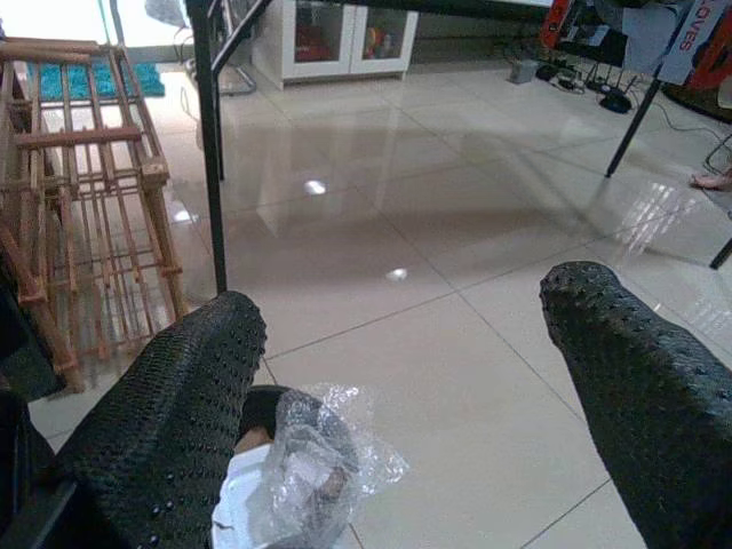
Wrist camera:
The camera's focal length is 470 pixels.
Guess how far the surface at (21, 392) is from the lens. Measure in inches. 30.7 in
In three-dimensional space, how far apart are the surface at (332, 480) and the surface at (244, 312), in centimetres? 49.2 cm
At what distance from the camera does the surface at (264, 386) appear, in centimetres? 63.3 cm
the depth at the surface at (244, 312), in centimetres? 9.2 cm
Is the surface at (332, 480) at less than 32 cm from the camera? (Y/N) N
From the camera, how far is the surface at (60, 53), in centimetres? 84.3 cm
